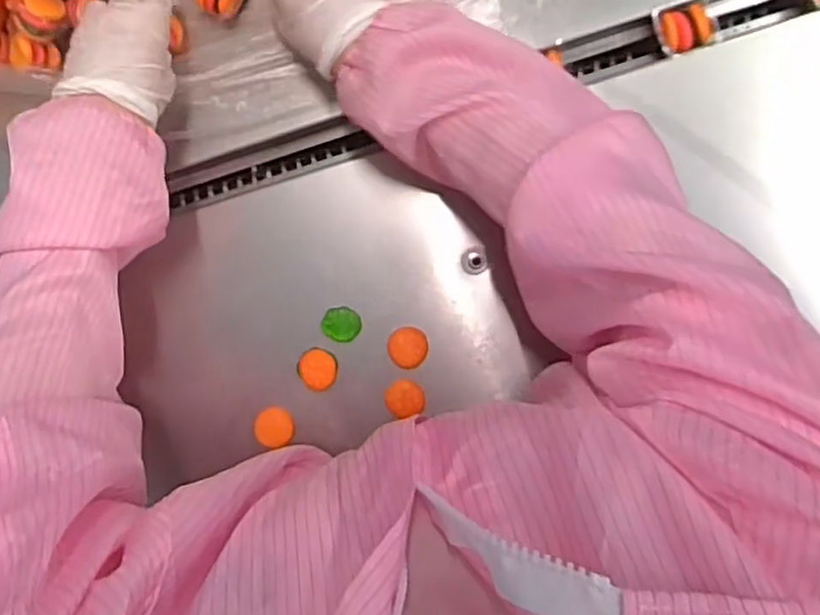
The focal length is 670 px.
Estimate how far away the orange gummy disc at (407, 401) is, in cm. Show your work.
Edges: (384, 398), (425, 398)
Actual size ≈ 3.0 cm
Apparent size = 425 − 384 = 41 px
Distance = focal length × actual size / apparent size = 670 × 3.0 / 41 = 49.0 cm
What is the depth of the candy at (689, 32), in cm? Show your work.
Edges: (658, 36), (713, 21)
Actual size ≈ 4.1 cm
Apparent size = √((713 − 658)² + (36 − 21)²) = 57 px
Distance = focal length × actual size / apparent size = 670 × 4.1 / 57 = 48.2 cm
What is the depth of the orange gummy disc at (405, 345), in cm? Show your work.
Edges: (407, 326), (407, 369)
Actual size ≈ 3.1 cm
Apparent size = 369 − 326 = 43 px
Distance = focal length × actual size / apparent size = 670 × 3.1 / 43 = 48.3 cm
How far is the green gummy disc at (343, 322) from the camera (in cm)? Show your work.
Edges: (320, 325), (362, 325)
Actual size ≈ 3.1 cm
Apparent size = 362 − 320 = 42 px
Distance = focal length × actual size / apparent size = 670 × 3.1 / 42 = 49.5 cm
